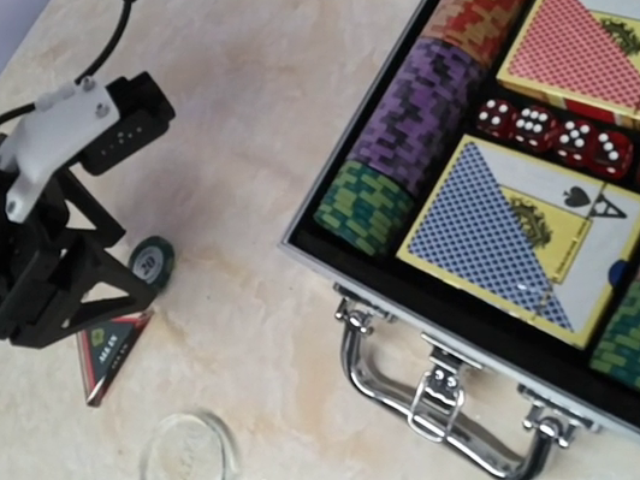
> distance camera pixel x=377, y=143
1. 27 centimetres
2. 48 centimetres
1.
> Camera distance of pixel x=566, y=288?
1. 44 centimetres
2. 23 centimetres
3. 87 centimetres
2.
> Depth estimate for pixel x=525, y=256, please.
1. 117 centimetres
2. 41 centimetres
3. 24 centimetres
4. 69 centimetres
3.
